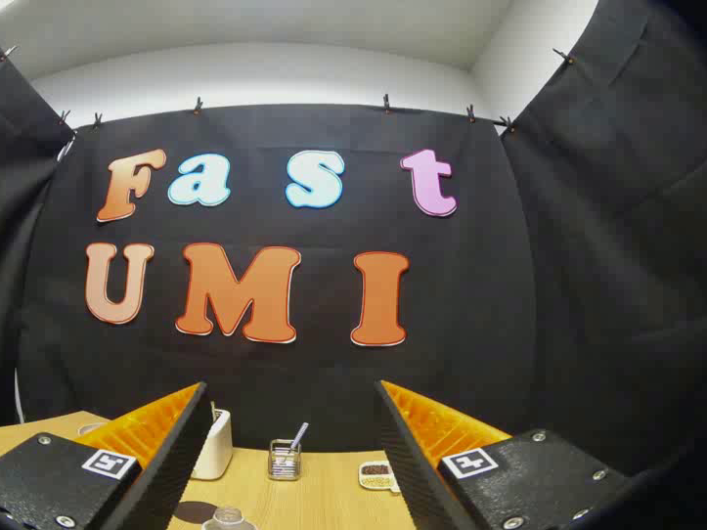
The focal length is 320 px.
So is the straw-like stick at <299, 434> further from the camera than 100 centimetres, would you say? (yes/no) No
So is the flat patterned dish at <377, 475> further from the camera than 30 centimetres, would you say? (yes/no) Yes
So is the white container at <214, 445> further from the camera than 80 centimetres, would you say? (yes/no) No
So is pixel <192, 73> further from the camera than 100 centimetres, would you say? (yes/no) Yes
